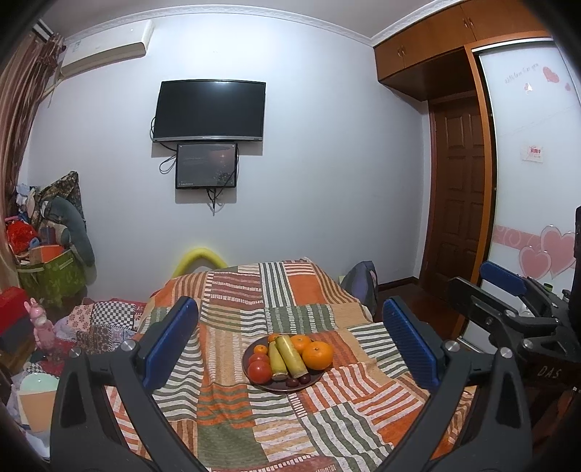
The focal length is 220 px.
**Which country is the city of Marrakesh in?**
Morocco

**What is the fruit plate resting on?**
A patterned patchwork cloth

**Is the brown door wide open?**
No, it's closed.

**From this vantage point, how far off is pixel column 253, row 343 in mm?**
~504 mm.

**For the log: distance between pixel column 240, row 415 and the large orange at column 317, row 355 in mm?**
~201 mm.

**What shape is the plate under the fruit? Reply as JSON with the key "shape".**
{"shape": "round"}

